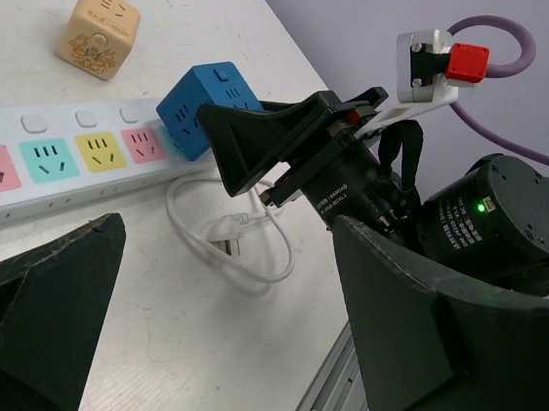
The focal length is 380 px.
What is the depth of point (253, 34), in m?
0.64
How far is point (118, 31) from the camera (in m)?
0.35
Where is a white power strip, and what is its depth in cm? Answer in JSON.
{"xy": [12, 162], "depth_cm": 25.9}
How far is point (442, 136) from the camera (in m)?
0.69
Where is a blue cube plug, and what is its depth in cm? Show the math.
Position in the image: (216, 83)
Opposite edges: (169, 131), (242, 77)
Size in pixels = sqrt((242 - 169)^2 + (131 - 77)^2) = 91 px
Physical size: about 8.0 cm
Depth = focal length * physical size / size in pixels = 380 * 8.0 / 91 = 33.4 cm
